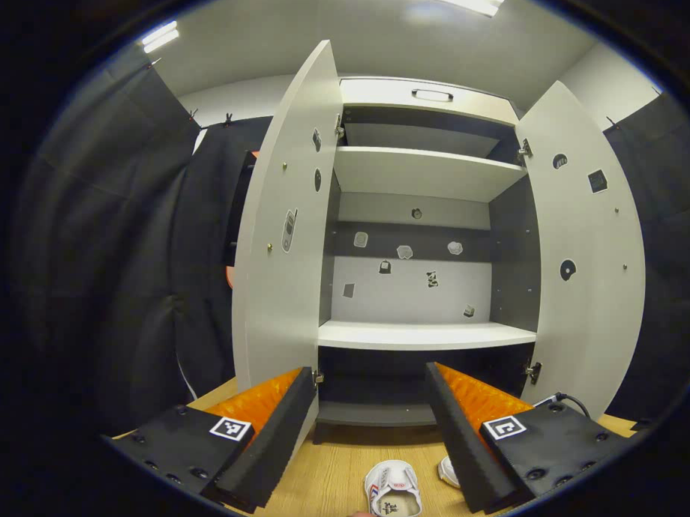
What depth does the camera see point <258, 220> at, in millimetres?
191mm
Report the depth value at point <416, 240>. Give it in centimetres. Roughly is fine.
70cm
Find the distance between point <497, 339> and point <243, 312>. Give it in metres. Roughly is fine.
0.45m
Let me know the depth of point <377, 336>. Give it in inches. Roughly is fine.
19in
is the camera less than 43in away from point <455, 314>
yes
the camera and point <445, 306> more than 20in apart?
yes
